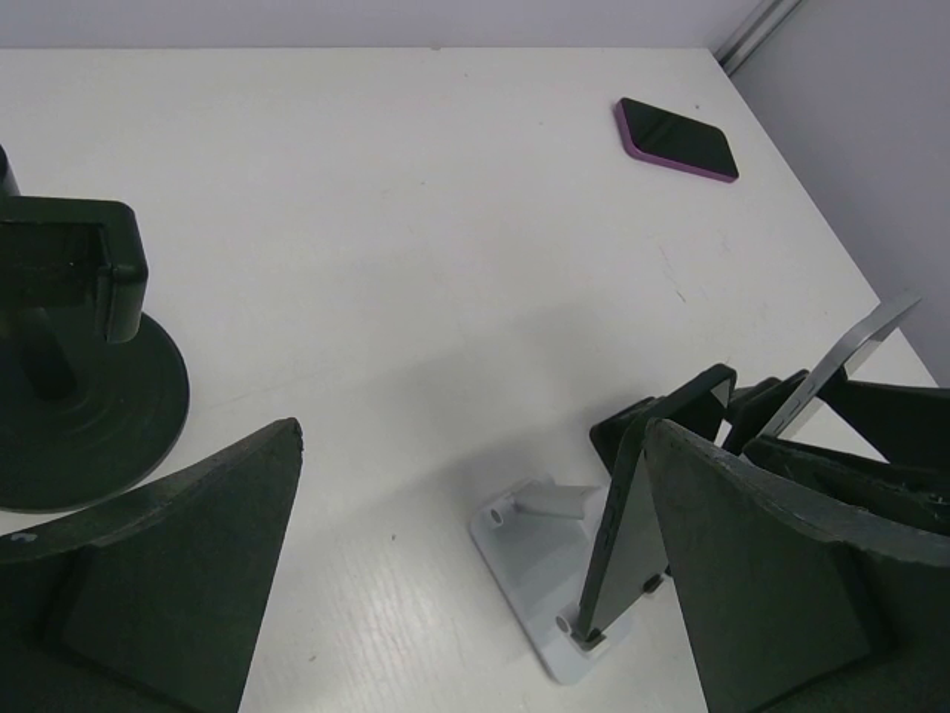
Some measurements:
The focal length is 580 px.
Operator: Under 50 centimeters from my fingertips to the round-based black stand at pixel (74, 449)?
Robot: yep
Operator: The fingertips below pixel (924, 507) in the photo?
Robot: nope
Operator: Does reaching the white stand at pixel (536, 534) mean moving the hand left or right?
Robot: right
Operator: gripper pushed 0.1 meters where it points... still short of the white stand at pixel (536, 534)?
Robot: nope
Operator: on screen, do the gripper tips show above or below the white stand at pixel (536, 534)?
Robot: above
